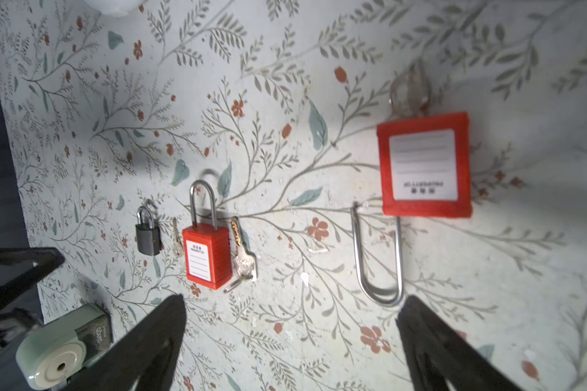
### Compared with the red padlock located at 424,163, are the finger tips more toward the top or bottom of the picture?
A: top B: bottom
B

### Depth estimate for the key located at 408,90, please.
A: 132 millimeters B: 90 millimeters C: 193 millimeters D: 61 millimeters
A

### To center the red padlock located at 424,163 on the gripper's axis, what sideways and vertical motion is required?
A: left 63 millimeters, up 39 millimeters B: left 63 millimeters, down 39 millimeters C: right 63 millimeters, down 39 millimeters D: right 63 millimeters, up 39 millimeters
D

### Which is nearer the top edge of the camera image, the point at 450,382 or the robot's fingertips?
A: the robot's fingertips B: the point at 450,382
A

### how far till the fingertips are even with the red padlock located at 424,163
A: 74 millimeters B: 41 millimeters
B

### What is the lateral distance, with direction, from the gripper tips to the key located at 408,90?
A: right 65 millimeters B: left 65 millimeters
A

